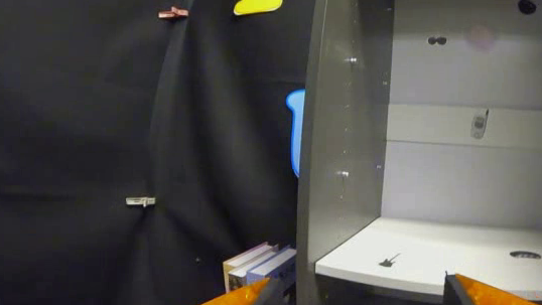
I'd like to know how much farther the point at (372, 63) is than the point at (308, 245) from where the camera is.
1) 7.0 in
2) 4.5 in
2)

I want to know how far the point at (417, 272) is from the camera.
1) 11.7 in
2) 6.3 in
1)

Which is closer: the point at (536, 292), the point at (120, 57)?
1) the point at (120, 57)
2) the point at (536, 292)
2)

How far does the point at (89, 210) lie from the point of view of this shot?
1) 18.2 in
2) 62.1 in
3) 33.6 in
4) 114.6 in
3)

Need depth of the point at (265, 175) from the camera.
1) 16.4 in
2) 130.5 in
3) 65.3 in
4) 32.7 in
4)

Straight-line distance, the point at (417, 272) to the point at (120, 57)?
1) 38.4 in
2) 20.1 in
1)

